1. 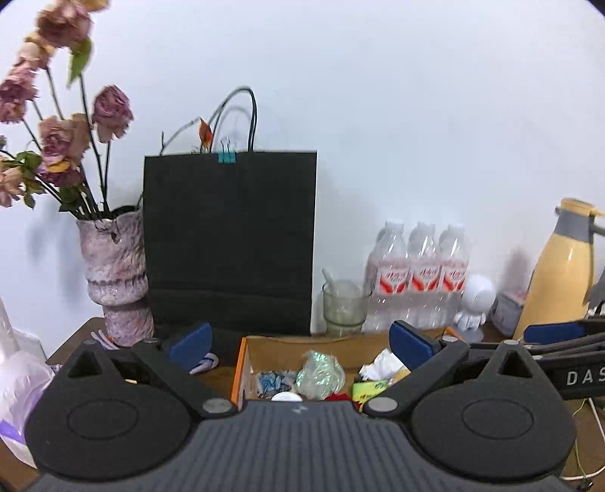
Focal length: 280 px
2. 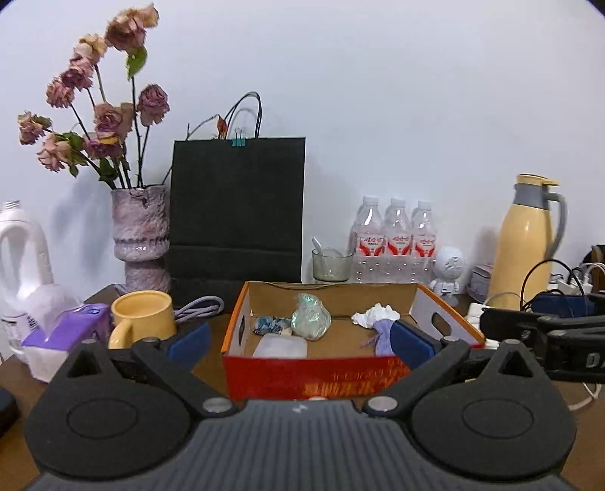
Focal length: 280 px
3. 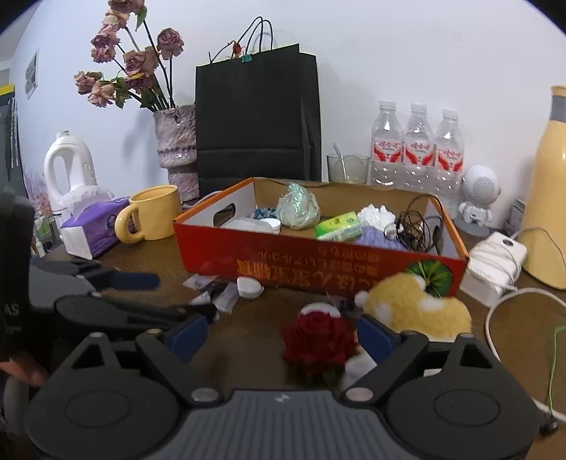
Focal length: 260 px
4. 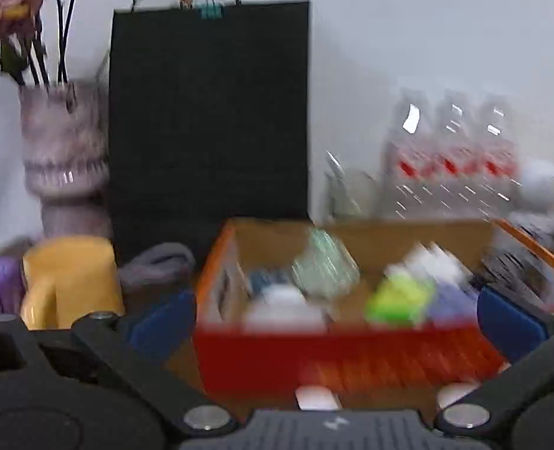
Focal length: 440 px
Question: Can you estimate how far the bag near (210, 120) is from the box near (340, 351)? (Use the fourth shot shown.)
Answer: 316 millimetres

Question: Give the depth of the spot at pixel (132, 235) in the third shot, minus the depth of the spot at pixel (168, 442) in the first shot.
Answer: 351 millimetres

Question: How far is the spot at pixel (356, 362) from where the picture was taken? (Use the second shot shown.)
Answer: 284 millimetres

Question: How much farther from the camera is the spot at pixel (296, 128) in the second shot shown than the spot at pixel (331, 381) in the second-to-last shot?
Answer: 373 millimetres

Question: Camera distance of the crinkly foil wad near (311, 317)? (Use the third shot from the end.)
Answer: 426 millimetres

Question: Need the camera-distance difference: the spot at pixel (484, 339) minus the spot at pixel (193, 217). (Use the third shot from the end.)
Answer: -185 millimetres

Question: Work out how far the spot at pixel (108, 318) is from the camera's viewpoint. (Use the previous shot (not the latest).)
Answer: 118 millimetres

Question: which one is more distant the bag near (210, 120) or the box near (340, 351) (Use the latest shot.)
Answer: the bag

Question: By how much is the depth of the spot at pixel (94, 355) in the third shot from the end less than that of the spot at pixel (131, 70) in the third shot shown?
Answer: 310 millimetres

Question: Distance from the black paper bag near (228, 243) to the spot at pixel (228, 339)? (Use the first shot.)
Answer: 152 millimetres

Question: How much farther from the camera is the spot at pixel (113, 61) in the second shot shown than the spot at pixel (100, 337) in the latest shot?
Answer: 389 millimetres

